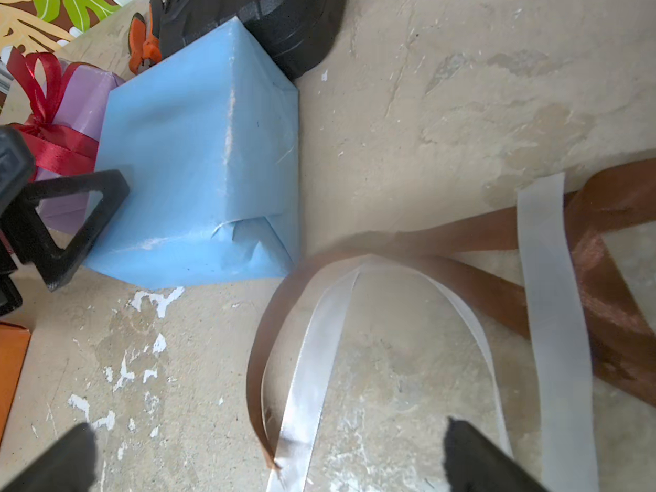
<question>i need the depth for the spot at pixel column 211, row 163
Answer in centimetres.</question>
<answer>17.9 centimetres</answer>
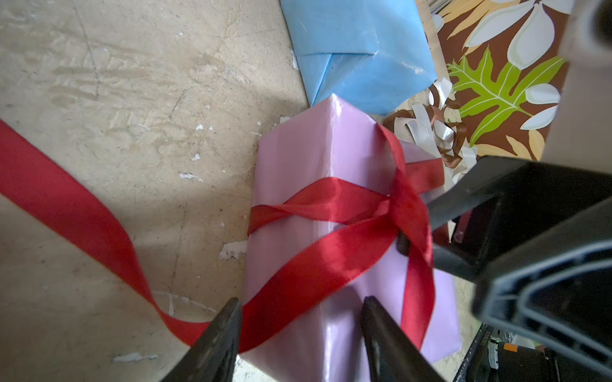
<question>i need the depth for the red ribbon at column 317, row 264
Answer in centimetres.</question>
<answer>8.8 centimetres</answer>
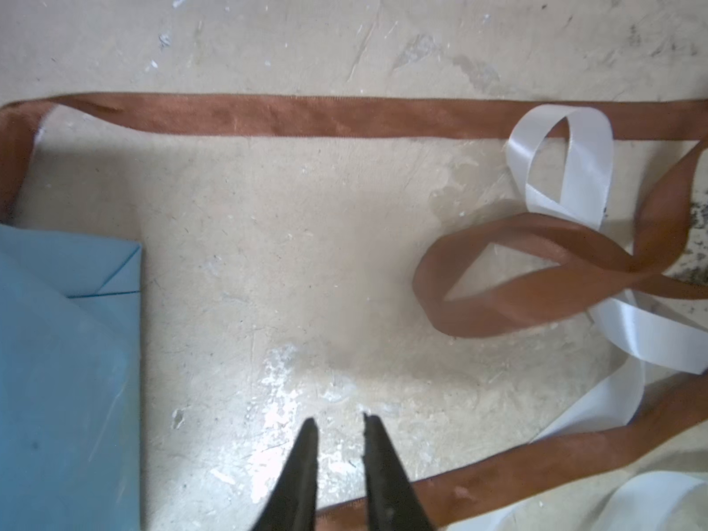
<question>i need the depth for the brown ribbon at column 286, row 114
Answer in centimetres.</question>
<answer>16.1 centimetres</answer>
